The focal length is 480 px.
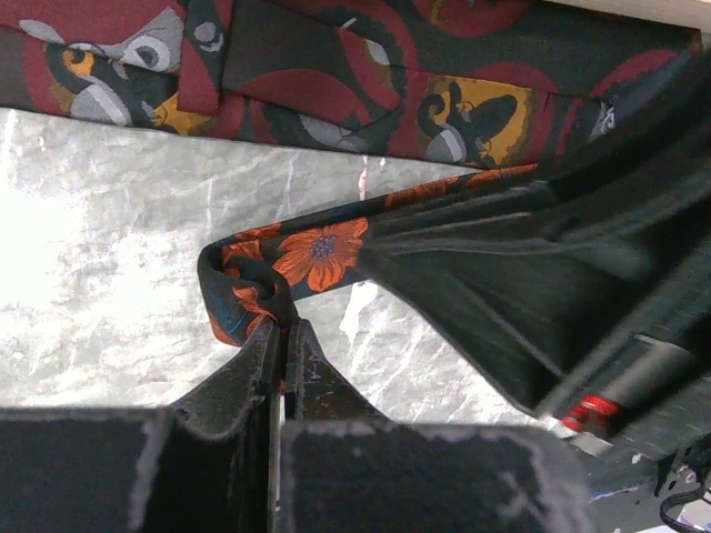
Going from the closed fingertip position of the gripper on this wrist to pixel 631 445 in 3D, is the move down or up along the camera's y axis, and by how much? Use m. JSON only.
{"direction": "down", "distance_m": 0.029}

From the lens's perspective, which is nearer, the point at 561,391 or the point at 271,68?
the point at 561,391

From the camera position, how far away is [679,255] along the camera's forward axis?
0.104m

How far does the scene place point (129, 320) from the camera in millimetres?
197

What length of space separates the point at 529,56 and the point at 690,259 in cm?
14.4

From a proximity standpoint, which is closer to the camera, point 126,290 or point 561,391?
point 561,391

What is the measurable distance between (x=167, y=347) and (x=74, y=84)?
0.113 metres

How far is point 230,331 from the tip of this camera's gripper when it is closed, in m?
0.022

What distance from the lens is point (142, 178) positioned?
17.7cm

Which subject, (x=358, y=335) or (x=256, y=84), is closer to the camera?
(x=256, y=84)

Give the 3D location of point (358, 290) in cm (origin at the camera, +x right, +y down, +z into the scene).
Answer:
(0.1, 1.2, 23.4)

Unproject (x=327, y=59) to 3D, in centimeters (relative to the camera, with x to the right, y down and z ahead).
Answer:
(-1.1, -7.5, 17.4)

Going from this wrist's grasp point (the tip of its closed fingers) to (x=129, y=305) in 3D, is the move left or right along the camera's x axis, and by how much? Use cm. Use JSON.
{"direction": "left", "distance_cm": 7.5}

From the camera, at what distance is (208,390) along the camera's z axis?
0.281 feet

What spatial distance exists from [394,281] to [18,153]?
14.1 centimetres

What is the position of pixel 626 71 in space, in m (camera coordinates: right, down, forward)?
(0.123, -0.090, 0.232)

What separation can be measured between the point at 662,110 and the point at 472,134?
9.7 cm

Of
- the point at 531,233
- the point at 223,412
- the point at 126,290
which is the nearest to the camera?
the point at 223,412

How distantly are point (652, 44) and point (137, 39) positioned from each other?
8.77 inches

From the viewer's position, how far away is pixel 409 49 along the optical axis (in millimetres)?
193

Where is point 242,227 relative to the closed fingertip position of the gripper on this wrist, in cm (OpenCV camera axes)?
(-2.7, -3.5, 5.2)

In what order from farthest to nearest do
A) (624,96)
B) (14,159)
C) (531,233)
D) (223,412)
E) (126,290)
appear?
(624,96), (126,290), (14,159), (531,233), (223,412)

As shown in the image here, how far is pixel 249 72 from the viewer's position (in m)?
0.164

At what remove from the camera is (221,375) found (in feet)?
0.305

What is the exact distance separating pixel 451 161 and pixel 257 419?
172 millimetres

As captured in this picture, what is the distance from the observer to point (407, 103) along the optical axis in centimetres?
19.9

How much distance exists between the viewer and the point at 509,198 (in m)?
0.147
